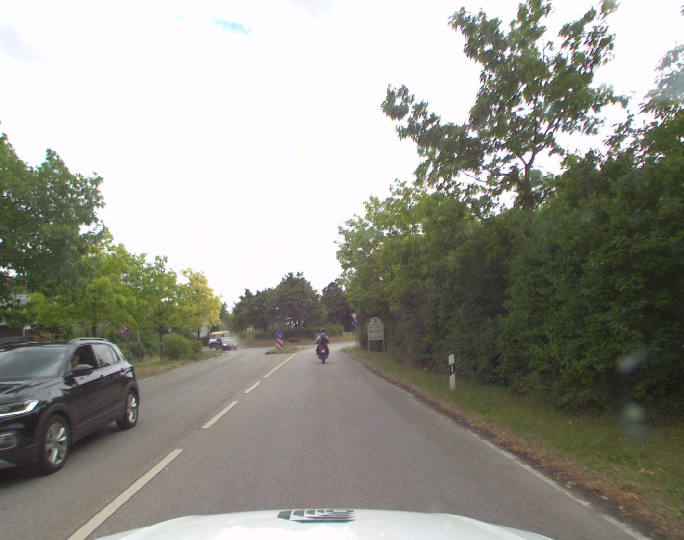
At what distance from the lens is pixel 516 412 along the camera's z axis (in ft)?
27.0

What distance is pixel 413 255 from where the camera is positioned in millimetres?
12534

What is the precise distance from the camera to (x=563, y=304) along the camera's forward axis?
854 centimetres

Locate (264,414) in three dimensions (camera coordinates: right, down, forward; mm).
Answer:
(-1478, 2686, 8446)

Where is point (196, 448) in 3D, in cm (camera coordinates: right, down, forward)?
(-196, 234, 585)

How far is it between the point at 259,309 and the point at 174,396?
54.0 meters

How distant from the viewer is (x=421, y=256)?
474 inches

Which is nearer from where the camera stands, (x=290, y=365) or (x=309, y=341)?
(x=290, y=365)

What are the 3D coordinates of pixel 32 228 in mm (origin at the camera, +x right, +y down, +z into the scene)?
(-8052, -1047, 11796)

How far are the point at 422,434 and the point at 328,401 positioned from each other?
3.78 m

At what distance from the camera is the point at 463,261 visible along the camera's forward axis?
12.9 meters

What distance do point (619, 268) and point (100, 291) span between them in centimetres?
1847

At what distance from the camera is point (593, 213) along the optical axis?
8.27 meters

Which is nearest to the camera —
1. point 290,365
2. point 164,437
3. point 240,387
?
point 164,437

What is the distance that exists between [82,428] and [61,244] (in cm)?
795

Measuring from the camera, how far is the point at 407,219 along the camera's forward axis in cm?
1166

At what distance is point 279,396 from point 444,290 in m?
6.54

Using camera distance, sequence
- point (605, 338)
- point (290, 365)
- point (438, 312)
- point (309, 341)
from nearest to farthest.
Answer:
point (605, 338)
point (438, 312)
point (290, 365)
point (309, 341)

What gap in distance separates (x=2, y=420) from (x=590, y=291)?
841 cm

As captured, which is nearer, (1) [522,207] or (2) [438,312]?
(1) [522,207]

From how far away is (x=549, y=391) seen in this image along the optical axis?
909 centimetres

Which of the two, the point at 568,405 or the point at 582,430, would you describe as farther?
the point at 568,405

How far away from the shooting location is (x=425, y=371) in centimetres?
1721
